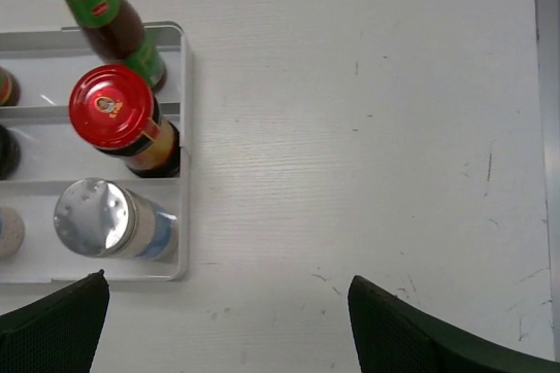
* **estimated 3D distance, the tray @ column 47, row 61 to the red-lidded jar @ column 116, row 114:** 22.7 cm
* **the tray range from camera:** 45.8 cm
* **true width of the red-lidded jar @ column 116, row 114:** 6.0 cm
